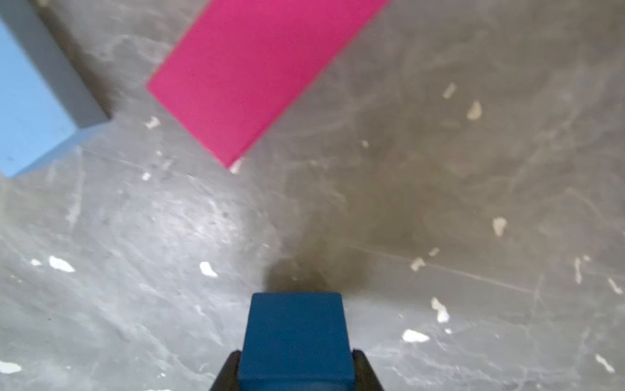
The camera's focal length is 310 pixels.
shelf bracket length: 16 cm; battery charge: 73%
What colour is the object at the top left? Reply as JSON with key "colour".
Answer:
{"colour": "light blue"}
Can you estimate how far the spot at pixel (608,331) is from the spot at pixel (295,387) (mm)?
Answer:
Just about 118 mm.
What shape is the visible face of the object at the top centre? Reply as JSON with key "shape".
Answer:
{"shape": "rectangle"}
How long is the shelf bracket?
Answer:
16 cm
Depth estimate for the small dark-blue cube @ (295,368), please. (Unit: mm)
Answer:
Estimated at 83 mm.
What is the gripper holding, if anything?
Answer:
a dark blue block
Tell me the distance between the magenta block @ (278,31) and the small dark-blue cube @ (295,368). (Unit: mm)
Answer:
approx 79 mm
In this picture, how far from the camera is the magenta block @ (278,31) (mm)?
Answer:
72 mm or so.
